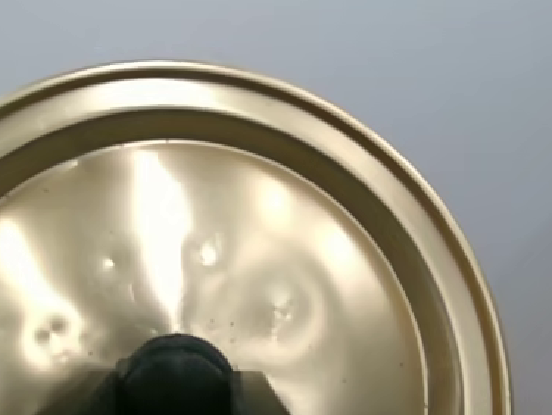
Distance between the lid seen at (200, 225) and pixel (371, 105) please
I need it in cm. roughly 33.7cm
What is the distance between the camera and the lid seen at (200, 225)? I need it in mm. roughly 149mm
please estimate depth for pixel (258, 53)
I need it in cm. roughly 43.0cm
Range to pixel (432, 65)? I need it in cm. roughly 46.3cm
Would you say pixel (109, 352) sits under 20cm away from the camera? yes
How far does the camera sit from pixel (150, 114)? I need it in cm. roughly 14.8cm
